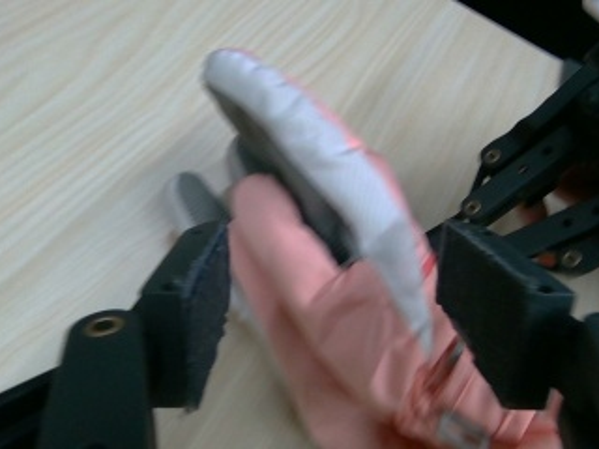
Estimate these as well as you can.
Is it the spot at pixel (163, 73) or the spot at pixel (148, 238) that's farther from the camera?

the spot at pixel (163, 73)

Can you see whether the spot at pixel (311, 249) or the spot at pixel (504, 77) is farther from the camera?

the spot at pixel (504, 77)

Between the spot at pixel (556, 242) and the spot at pixel (264, 27), which is nearer the lens?

the spot at pixel (556, 242)

At what distance from the camera does the spot at pixel (538, 169) appear?

15.2 cm

How far do you reckon the spot at pixel (148, 238) is from the spot at pixel (264, 27)?

18.3 cm

